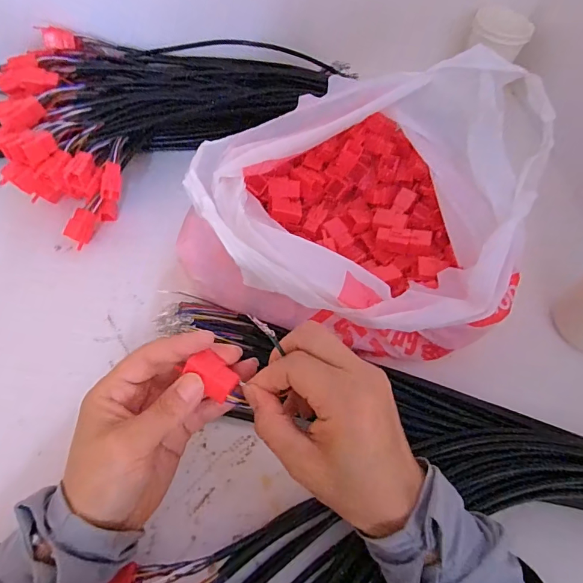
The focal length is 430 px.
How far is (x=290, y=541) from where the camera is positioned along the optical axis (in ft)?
0.936

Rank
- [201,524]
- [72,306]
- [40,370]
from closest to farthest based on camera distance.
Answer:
1. [201,524]
2. [40,370]
3. [72,306]

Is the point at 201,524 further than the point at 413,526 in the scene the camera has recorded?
Yes

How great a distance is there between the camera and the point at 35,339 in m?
0.354

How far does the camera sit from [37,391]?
0.331 metres

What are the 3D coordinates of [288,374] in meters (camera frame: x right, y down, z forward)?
(-0.002, 0.045, 0.233)

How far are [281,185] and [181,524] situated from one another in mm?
287

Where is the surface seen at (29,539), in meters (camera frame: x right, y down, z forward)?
(-0.135, 0.127, 0.221)

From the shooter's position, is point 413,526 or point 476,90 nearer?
point 413,526

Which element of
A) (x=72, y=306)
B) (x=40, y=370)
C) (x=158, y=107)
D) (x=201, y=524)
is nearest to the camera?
(x=201, y=524)

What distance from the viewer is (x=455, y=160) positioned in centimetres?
39.0

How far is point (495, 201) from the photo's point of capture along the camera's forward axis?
366mm

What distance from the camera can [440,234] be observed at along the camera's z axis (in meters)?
0.396

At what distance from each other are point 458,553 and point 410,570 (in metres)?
0.027

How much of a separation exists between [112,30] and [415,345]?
63.8 cm

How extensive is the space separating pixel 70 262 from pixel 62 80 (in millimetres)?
189

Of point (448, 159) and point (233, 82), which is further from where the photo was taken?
point (233, 82)

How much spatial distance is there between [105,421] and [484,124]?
15.33 inches

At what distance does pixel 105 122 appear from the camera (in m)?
0.411

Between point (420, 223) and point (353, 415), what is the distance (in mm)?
250

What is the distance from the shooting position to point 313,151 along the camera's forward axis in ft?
1.384

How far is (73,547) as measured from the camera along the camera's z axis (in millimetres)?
220

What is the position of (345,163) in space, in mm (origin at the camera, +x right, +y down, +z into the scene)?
(53, -127, 422)
